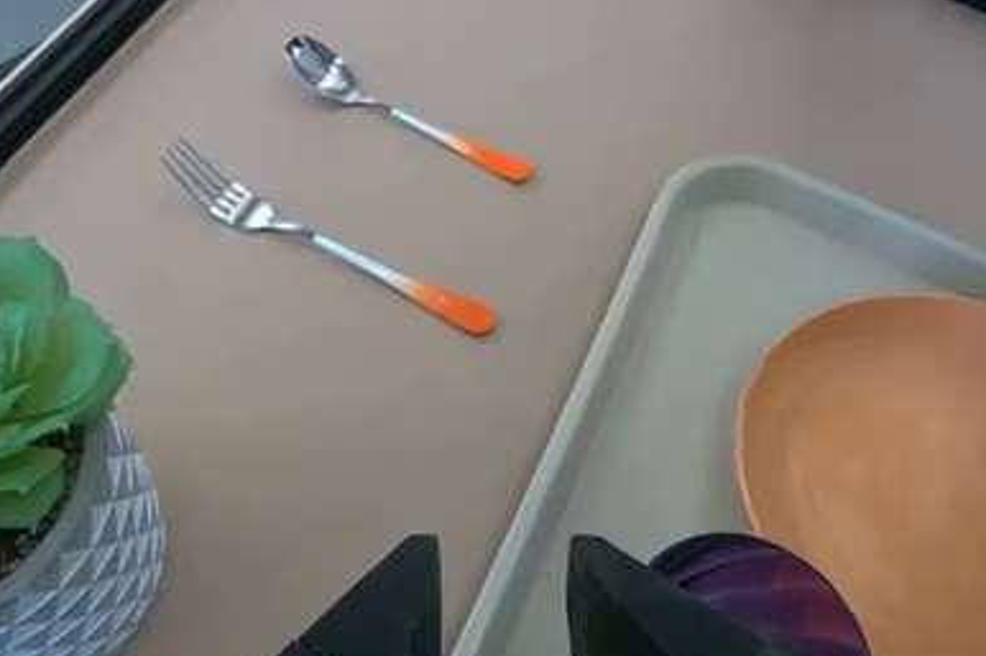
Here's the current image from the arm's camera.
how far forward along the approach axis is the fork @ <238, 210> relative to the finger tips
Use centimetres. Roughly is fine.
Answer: 39 centimetres
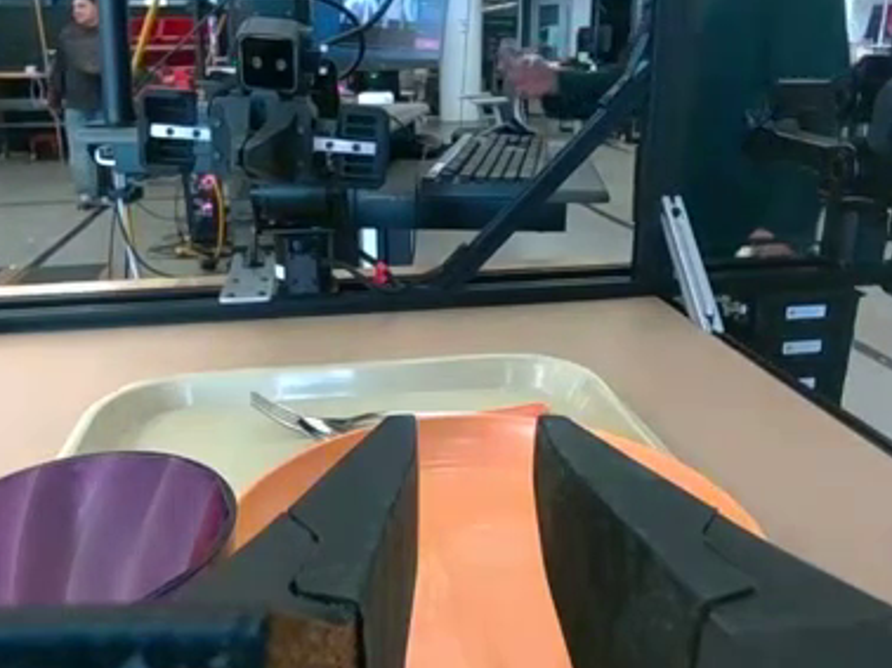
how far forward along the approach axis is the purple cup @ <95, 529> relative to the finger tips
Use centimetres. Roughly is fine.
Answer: 11 centimetres
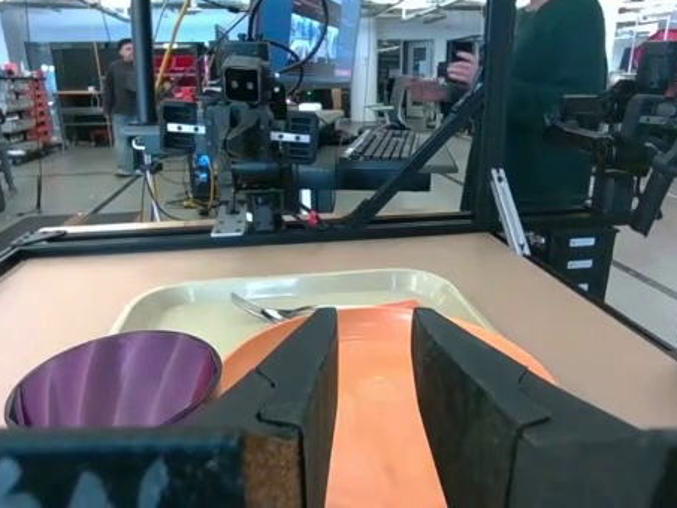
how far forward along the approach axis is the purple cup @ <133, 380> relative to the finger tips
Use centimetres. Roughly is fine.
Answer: 11 centimetres
